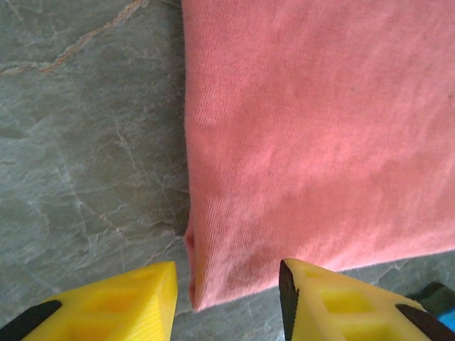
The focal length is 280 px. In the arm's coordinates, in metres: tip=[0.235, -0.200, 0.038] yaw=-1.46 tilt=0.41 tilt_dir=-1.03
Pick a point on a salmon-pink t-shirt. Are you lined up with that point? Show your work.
Salmon-pink t-shirt: pixel (320, 121)
Going straight down, the gripper lands at: (218, 259)
Error right in the picture ≈ 0.044 m
Error up in the picture ≈ 0.047 m
Picture right, in the arm's axes = (cos(yaw), sin(yaw)) = (cos(-1.46), sin(-1.46)) = (0.111, -0.994)
Picture up, in the arm's axes = (-sin(yaw), cos(yaw)) = (0.994, 0.111)
Move = error right · picture right + error up · picture up = 0.044 · (0.111, -0.994) + 0.047 · (0.994, 0.111) = (0.052, -0.039) m
Goal = tip + move = (0.235, -0.200) + (0.052, -0.039) = (0.287, -0.239) m
Length of the move = √(0.052² + (-0.039)²) = 0.065 m
Lined up (within 0.02 m)? 0.065 ≥ 0.02, so no
